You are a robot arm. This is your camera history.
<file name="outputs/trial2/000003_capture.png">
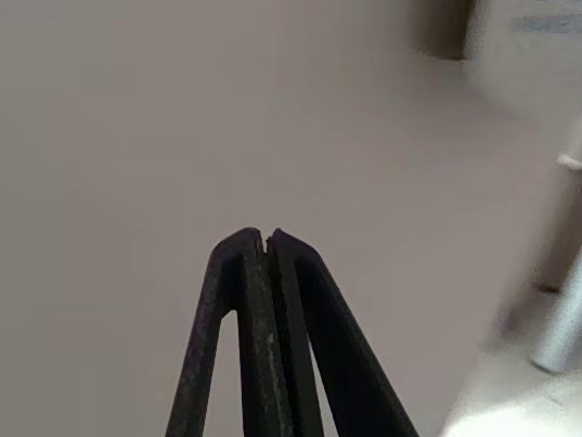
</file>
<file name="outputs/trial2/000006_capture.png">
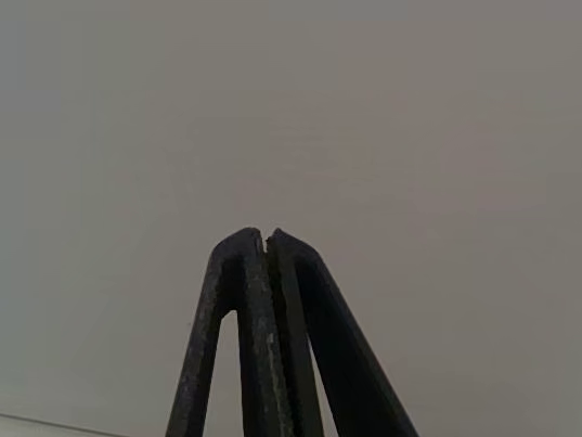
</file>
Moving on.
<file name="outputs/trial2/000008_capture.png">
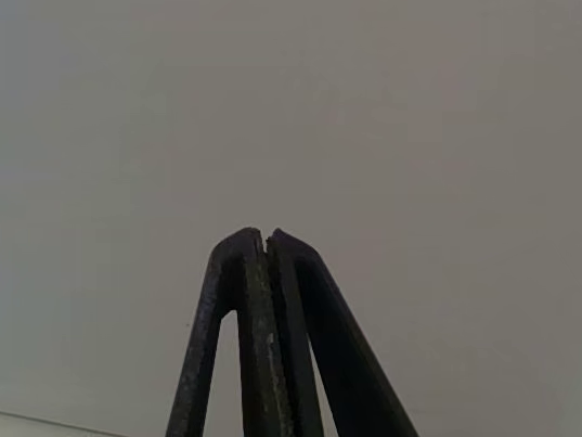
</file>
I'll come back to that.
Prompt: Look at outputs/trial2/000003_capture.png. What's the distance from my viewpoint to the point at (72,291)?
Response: 334 mm.

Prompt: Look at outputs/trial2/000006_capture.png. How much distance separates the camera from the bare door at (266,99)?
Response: 605 mm.

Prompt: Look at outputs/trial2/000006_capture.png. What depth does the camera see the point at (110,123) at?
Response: 641 mm.

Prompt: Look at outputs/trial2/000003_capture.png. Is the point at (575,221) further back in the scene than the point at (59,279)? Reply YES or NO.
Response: YES.

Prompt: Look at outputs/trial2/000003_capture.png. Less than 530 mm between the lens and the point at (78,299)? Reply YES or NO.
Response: YES.

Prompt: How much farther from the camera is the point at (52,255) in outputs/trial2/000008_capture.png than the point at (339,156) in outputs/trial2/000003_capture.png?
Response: 413 mm.

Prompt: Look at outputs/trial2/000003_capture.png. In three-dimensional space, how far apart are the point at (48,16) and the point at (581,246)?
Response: 1419 mm.

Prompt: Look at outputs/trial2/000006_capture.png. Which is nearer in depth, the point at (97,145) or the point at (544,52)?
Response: The point at (544,52).

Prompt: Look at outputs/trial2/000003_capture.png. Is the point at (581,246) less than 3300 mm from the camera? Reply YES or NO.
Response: YES.

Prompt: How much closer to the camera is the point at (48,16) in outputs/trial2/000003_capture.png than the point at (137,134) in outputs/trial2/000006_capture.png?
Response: 381 mm.

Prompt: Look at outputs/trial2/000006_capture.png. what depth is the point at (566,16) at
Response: 538 mm.

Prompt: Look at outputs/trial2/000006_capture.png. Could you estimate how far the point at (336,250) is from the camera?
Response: 688 mm.

